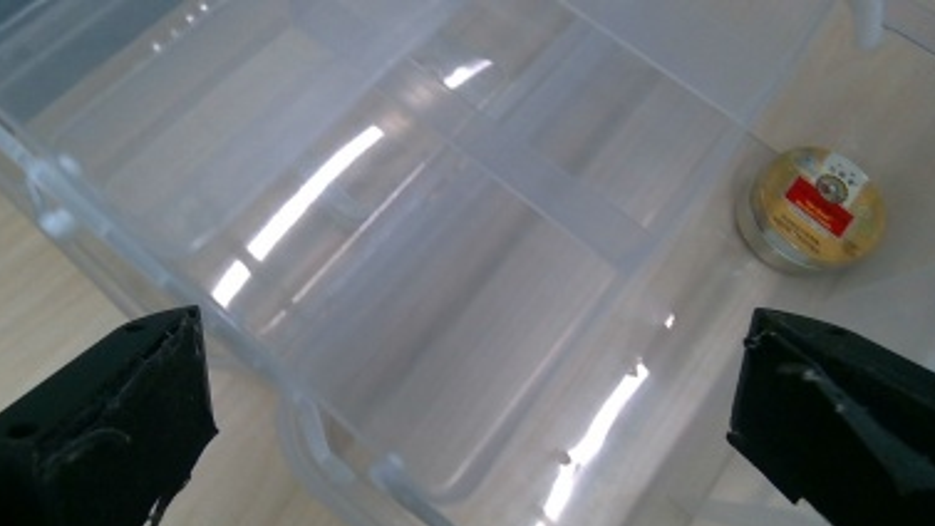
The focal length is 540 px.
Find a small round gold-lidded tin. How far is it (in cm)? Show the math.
Position in the image: (809, 217)
Endpoints: (765, 262), (858, 169)
Size in pixels = sqrt((858 - 765)^2 + (262 - 169)^2) = 132 px
Actual size: about 7.1 cm
Distance = focal length * actual size / size in pixels = 540 * 7.1 / 132 = 29.0 cm
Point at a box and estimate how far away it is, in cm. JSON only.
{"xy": [427, 179], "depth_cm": 31.2}
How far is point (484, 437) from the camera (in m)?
0.271
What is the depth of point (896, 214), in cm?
32.9
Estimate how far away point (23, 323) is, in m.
0.273
